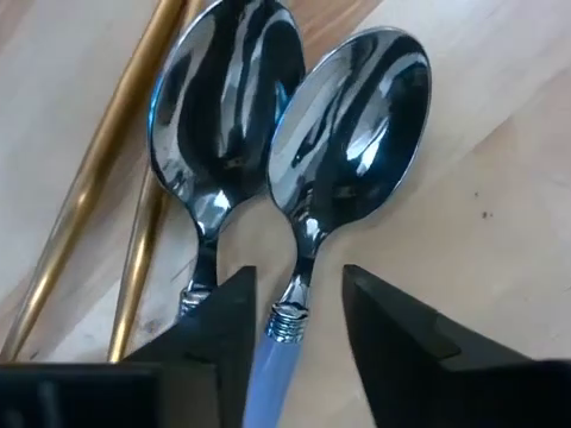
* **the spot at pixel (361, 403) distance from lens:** 0.129 m
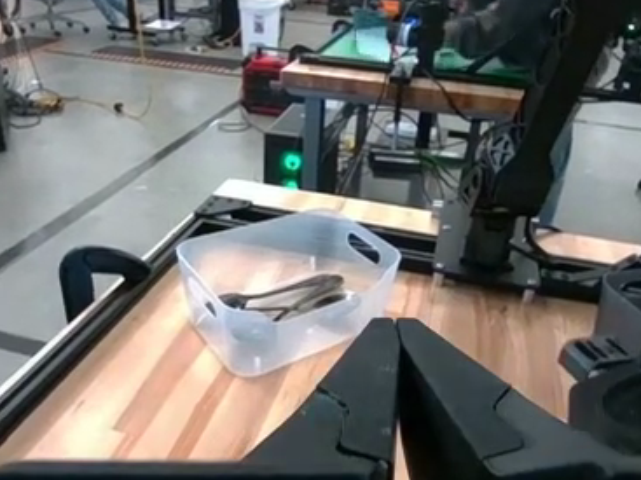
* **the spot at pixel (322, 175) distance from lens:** 2.131 m
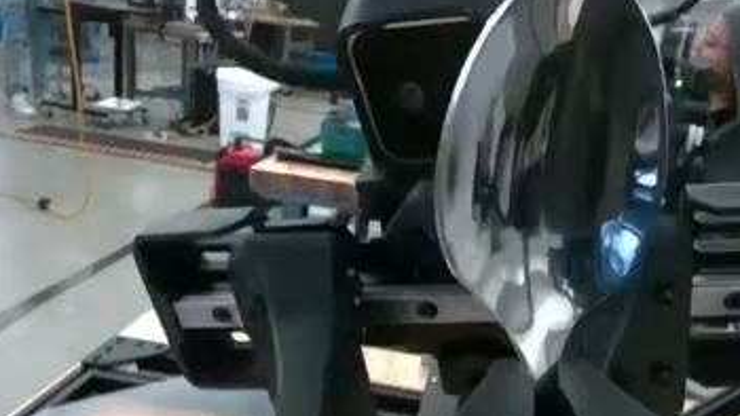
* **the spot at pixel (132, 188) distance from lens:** 4.403 m
